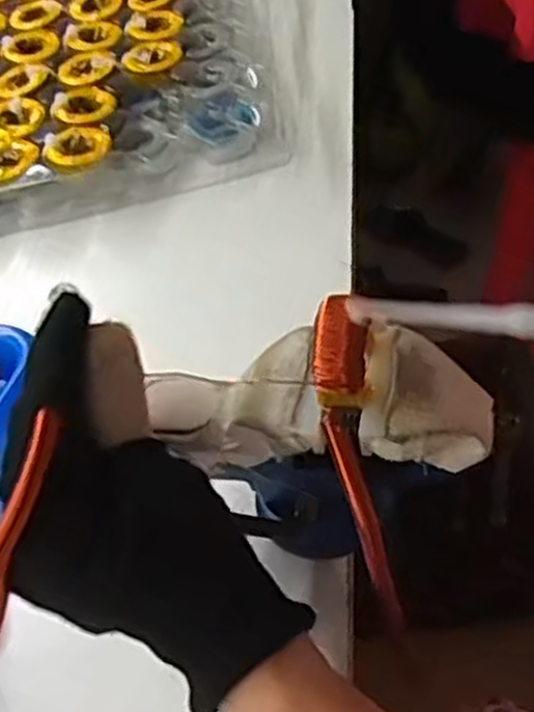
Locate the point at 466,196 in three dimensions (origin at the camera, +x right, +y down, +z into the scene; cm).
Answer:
(39.1, -30.5, 156.5)

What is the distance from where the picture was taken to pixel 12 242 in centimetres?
56.8

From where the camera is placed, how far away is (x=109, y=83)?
58.9cm

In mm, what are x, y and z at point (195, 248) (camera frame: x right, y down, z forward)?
(-43, -69, 563)

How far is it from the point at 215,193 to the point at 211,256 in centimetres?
4.1

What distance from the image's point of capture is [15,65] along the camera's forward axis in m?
0.621

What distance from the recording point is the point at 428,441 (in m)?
0.294

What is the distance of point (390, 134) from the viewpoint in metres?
1.566

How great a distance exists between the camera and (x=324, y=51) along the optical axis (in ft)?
2.063

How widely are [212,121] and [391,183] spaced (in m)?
1.052

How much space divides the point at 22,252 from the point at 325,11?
1.017ft

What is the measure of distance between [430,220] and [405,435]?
1323 millimetres

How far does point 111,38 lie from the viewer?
0.631 meters

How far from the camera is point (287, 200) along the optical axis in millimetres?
548

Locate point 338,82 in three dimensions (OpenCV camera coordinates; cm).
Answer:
(5.5, -19.3, 59.8)

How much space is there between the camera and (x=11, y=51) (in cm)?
64.1

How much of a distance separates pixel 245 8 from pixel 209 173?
0.535 ft
